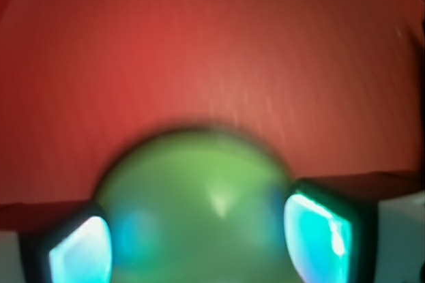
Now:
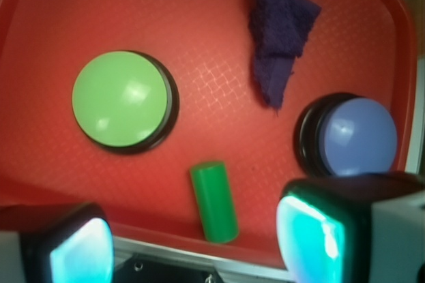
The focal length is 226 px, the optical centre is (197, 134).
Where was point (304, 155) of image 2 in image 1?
out of view
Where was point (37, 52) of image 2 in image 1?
[26, 58]
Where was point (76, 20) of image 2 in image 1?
[108, 8]
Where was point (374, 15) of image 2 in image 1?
out of view
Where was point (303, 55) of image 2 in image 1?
out of view
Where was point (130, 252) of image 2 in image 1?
out of view
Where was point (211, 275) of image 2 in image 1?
out of view
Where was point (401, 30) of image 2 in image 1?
out of view
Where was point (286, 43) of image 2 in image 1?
out of view
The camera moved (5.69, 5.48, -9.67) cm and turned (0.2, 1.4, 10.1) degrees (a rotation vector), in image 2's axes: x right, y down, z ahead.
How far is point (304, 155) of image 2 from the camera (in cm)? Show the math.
Same point in image 1: out of view, so can't triangulate
Depth by eye ≈ 19.4 cm
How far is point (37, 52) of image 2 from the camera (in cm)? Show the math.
Same point in image 1: (26, 58)
Lens distortion: too large to triangulate
Depth by eye ≈ 19.5 cm
